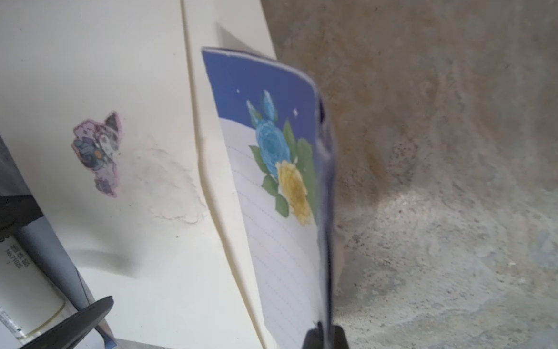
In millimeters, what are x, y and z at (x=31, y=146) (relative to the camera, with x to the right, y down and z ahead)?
(-111, -13, 162)

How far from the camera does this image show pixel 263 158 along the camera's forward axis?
11.2 cm

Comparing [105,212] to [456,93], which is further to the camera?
[105,212]

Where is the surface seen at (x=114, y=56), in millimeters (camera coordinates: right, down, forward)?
(-59, -41, 124)

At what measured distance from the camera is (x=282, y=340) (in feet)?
0.538

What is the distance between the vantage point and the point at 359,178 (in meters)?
0.111

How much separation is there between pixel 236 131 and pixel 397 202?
0.062 meters

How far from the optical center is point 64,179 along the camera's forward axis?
0.166m

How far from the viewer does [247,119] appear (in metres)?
0.110

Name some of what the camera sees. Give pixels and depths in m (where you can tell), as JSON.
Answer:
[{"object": "white tube", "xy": [5, 282], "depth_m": 0.190}, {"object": "letter", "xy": [286, 252]}, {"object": "small cartoon sticker", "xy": [98, 154], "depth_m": 0.150}, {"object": "envelope", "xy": [75, 5], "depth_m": 0.120}]

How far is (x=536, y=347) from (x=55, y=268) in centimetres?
24.6

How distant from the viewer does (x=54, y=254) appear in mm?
199

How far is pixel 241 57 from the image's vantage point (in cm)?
10.3

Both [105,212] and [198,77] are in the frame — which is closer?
[198,77]

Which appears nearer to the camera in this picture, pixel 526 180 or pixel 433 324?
pixel 526 180

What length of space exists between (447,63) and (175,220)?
0.125 meters

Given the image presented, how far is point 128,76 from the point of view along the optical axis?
0.126 m

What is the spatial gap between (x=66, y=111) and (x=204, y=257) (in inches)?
3.23
